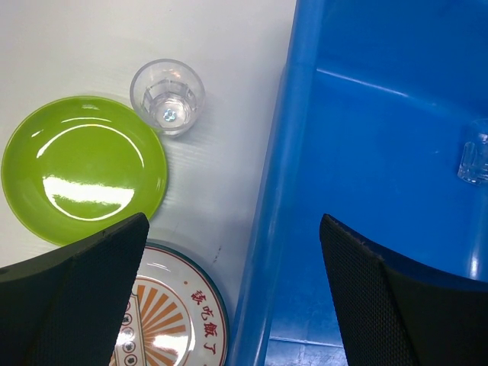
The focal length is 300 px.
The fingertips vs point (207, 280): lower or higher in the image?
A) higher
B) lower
A) higher
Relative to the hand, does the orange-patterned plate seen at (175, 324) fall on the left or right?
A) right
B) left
B) left
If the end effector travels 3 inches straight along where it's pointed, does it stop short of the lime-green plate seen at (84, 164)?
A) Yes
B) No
A) Yes
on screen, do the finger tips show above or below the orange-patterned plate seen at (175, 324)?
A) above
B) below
A) above
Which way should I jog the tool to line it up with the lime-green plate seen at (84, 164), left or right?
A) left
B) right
A) left
